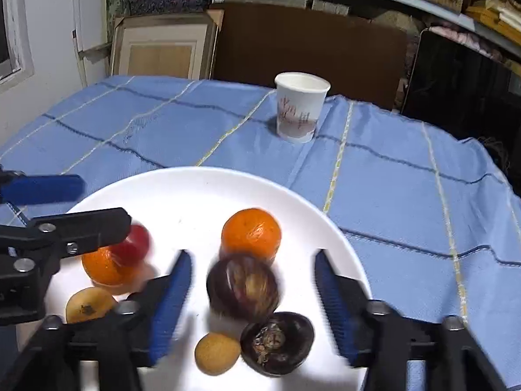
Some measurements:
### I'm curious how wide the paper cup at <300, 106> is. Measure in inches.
I'd estimate 2.4 in.

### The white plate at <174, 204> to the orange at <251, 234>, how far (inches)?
That's roughly 3.6 in.

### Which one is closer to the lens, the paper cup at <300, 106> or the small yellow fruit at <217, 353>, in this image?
The small yellow fruit, I think.

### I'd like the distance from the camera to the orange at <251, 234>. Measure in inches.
7.6 in, roughly.

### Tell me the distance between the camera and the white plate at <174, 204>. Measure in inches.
It's roughly 9.6 in from the lens.

